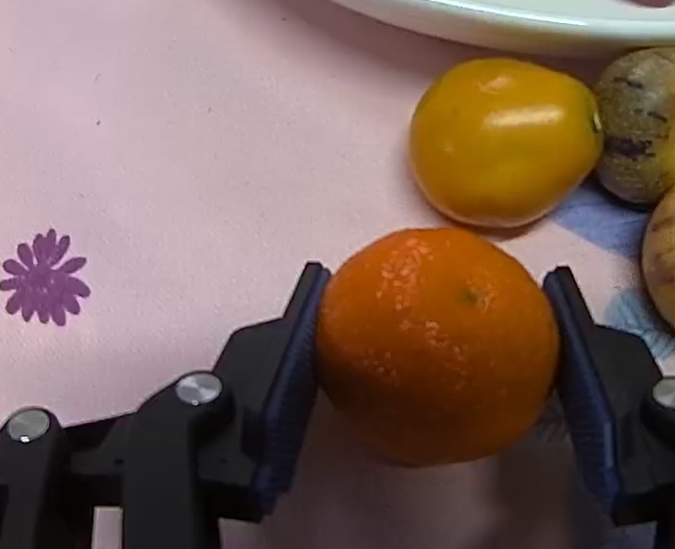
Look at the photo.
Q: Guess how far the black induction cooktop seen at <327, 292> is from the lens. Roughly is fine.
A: I can't find the black induction cooktop in this picture.
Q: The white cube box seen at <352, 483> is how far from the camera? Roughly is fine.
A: I'd need a view that shows the white cube box, and this one doesn't.
Q: Say how far the orange seen at <438, 347> is from the spot at pixel <571, 480>. Roughly is fine.
A: About 0.05 metres.
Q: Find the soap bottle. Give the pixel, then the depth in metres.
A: I'd need a view that shows the soap bottle, and this one doesn't.
Q: how far away is the spot at pixel <580, 408> from the camera in this shot
Roughly is fine.
A: About 0.09 metres.
Q: Depth estimate for the spot at pixel <487, 514>, please. Roughly is fine.
A: About 0.11 metres.
